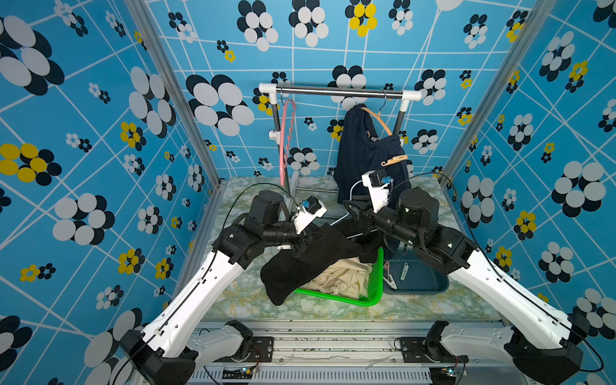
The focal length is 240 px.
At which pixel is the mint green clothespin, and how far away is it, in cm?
(405, 271), 89.0 cm
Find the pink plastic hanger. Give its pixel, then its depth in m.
(282, 168), 0.709 m
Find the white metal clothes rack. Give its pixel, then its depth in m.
(290, 177), 1.191 m
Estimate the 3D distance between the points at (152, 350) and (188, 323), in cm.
5.8
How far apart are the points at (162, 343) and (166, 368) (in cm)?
3.8
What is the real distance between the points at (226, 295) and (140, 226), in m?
0.37
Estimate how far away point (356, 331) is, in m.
0.81
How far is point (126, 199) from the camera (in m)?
0.69
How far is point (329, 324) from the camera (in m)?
0.83
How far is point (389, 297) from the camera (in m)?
0.86
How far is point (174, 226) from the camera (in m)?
0.92
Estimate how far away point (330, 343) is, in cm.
77.9
